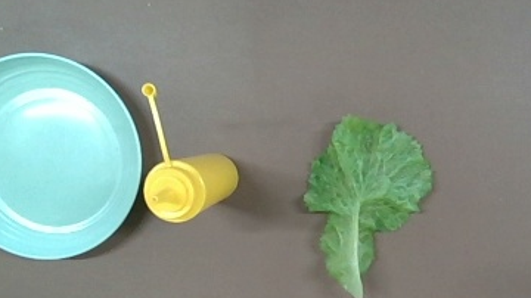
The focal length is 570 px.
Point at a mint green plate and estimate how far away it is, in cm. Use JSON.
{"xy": [39, 140], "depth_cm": 56.6}
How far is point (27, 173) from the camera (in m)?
0.57
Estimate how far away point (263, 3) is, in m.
0.55
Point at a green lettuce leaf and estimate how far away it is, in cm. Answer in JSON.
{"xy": [370, 180], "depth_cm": 55.2}
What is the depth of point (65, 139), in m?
0.57
